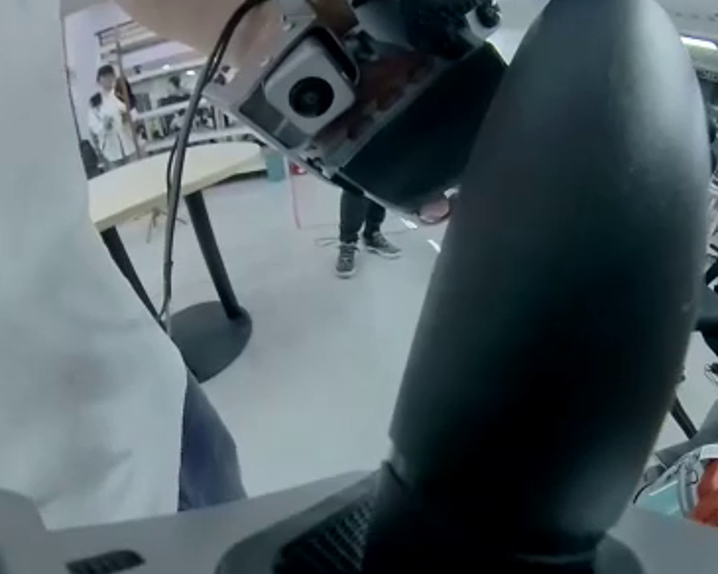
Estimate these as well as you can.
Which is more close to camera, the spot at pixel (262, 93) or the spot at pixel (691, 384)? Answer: The spot at pixel (262, 93)
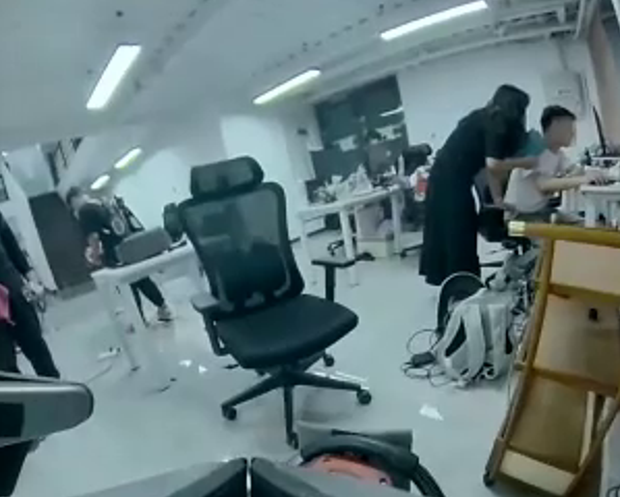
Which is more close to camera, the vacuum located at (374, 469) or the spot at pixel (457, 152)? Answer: The vacuum located at (374, 469)
